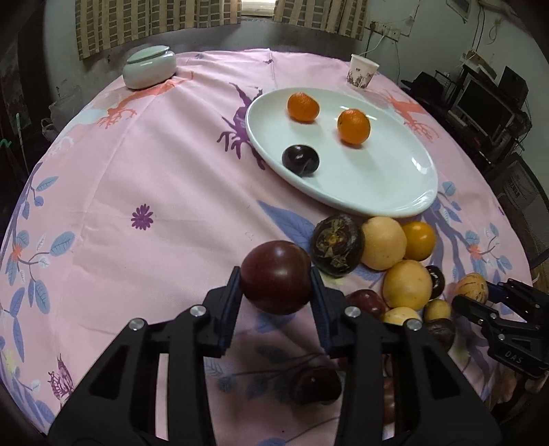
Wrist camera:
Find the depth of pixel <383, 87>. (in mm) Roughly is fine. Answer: 450
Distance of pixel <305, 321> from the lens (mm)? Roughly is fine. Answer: 135
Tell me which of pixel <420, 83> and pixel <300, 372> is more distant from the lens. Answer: pixel <420, 83>
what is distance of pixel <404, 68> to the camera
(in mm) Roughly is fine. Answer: 910
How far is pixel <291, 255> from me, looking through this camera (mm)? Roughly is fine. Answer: 108
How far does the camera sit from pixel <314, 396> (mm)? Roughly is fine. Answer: 90
